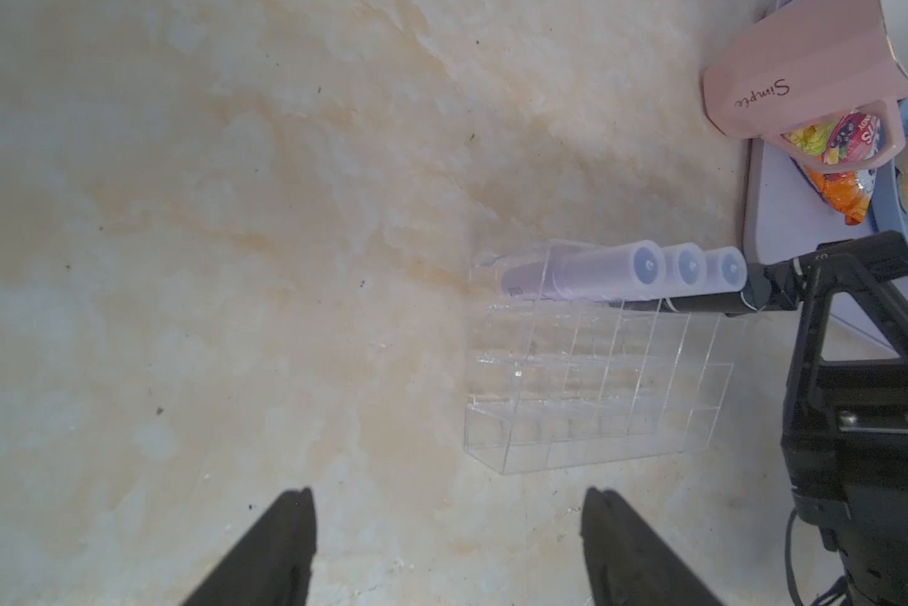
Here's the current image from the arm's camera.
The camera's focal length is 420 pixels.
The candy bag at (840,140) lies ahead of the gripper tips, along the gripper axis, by 271 millimetres.
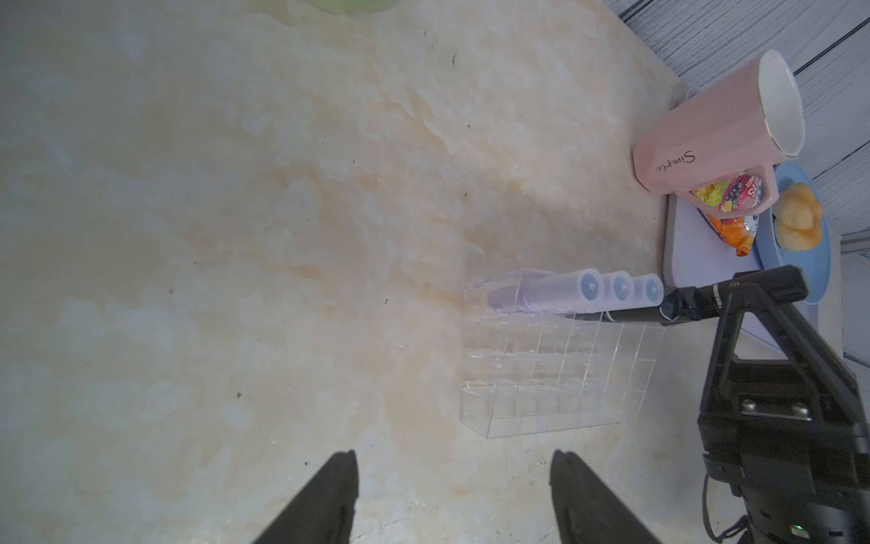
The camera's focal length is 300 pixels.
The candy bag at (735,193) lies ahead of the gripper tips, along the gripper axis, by 270 millimetres.
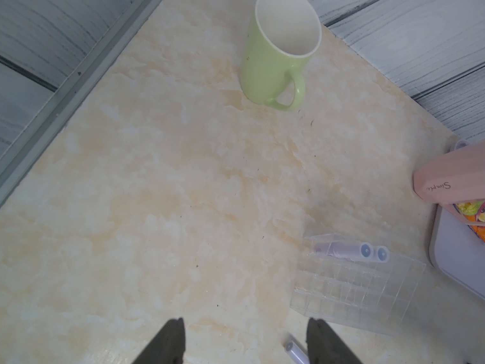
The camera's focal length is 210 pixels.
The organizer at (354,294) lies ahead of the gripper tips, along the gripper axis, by 168 millimetres.
